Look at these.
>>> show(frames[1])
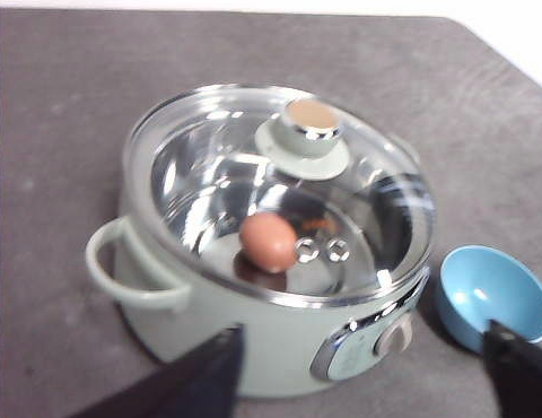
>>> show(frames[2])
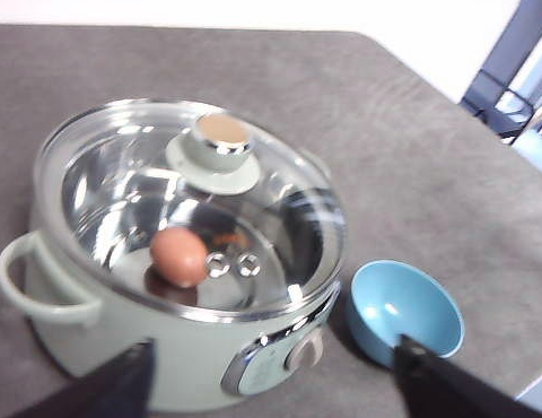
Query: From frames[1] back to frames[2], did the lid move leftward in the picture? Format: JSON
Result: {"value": "yes"}
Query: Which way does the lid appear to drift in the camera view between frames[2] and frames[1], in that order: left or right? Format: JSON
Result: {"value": "right"}
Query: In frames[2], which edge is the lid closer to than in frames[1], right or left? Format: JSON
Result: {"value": "left"}
